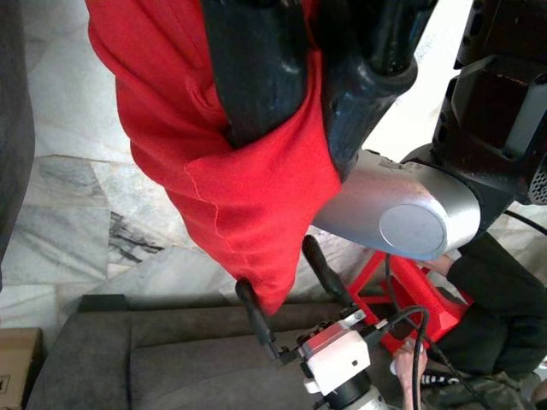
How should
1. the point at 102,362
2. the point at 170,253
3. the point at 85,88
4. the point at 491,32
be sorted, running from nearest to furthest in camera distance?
the point at 491,32, the point at 85,88, the point at 102,362, the point at 170,253

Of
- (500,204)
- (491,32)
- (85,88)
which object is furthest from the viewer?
(85,88)

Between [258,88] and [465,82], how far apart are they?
225 millimetres

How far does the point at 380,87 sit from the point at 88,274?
1.143m

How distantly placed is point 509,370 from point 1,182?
4.322 ft

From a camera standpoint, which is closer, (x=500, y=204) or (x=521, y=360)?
(x=500, y=204)

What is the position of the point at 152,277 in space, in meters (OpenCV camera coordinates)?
(-0.401, 0.240, 1.095)

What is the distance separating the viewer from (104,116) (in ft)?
2.594

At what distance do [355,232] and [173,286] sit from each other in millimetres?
966

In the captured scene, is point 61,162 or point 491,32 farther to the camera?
point 61,162

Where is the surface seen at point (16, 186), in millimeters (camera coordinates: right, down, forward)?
(-440, -29, 567)

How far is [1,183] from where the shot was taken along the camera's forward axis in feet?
1.519

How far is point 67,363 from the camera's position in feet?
2.818

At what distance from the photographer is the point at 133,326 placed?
994 mm

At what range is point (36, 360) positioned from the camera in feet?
3.371

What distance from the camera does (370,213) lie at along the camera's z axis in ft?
0.992

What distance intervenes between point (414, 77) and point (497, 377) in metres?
1.256

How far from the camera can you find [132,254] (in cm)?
102.2

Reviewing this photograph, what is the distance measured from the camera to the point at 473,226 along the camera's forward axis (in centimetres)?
28.3

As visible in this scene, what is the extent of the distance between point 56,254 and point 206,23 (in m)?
1.087

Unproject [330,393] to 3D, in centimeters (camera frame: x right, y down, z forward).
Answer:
(4.8, 16.8, 29.7)

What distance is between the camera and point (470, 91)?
0.231m

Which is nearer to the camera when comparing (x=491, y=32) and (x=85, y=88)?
(x=491, y=32)
